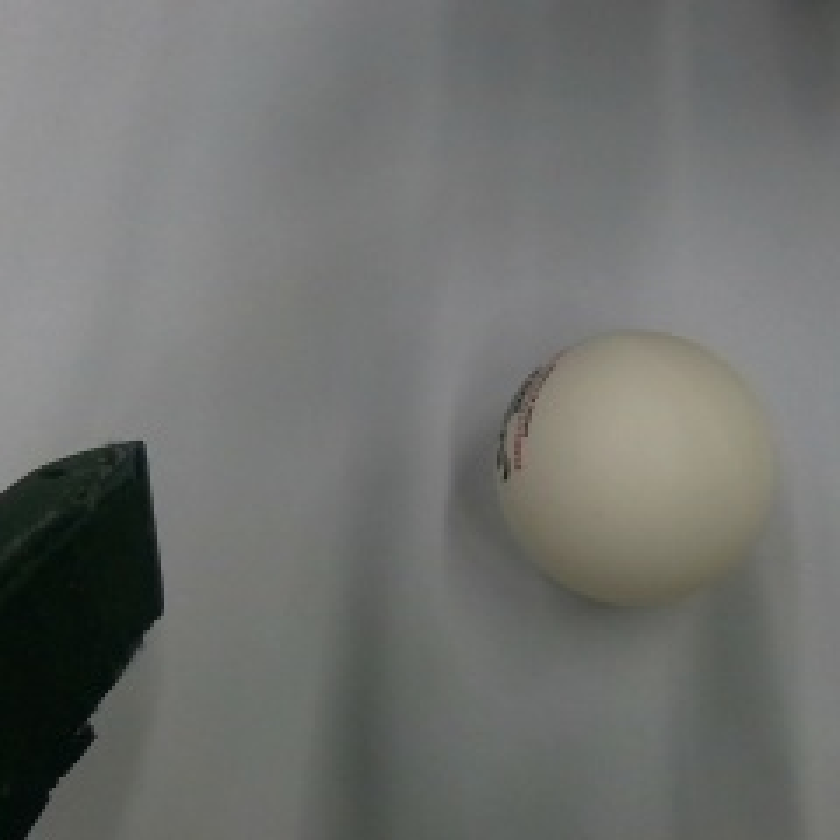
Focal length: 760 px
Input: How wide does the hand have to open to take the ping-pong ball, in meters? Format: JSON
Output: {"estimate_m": 0.038}
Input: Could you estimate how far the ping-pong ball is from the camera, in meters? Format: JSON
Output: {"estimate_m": 0.097}
